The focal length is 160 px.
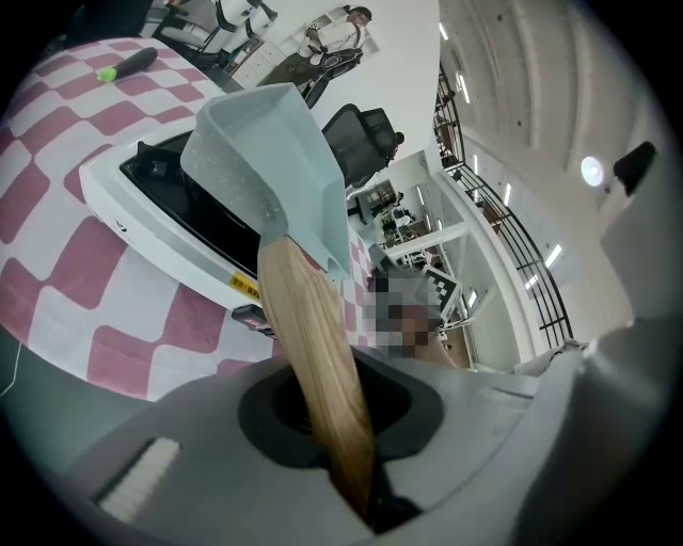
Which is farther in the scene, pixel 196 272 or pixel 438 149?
pixel 438 149

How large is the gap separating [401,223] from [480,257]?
2.829 metres

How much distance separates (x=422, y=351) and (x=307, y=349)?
0.283 m

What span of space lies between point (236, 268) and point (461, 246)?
17.113 ft

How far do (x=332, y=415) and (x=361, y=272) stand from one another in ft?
1.931

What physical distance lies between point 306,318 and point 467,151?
7049mm

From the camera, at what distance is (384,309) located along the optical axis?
0.292 meters

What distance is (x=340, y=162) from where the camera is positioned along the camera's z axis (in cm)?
103.3

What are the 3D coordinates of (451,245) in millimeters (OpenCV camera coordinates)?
(3475, -747, 4188)

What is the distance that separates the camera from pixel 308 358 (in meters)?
0.068

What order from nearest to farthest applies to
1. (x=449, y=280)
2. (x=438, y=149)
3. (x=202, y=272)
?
(x=202, y=272)
(x=449, y=280)
(x=438, y=149)

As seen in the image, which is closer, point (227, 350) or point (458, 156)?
point (227, 350)

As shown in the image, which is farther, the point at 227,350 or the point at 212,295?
the point at 227,350

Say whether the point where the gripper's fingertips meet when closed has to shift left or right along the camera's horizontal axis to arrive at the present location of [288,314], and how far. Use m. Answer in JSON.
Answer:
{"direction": "left", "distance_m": 0.031}

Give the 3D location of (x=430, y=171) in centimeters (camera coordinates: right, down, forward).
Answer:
(303.9, -320.4, 424.8)

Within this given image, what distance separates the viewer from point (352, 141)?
91.9 cm

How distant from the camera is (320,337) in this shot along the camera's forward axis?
71mm

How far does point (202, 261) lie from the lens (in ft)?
0.348

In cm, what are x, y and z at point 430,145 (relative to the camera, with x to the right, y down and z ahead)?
(270.3, -358.2, 351.2)

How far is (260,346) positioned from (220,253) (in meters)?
0.146

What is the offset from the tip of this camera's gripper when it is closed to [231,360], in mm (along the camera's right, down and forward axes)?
(-137, 58, 53)

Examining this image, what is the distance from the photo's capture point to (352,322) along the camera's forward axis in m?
0.425

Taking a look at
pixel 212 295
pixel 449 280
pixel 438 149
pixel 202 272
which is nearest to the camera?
pixel 202 272

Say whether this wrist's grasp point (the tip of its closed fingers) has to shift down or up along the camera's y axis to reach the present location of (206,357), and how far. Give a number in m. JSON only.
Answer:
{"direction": "down", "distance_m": 0.046}

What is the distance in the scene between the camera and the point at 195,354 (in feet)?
0.432

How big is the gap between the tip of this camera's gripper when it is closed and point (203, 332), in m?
0.164

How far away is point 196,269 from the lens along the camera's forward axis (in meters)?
0.104
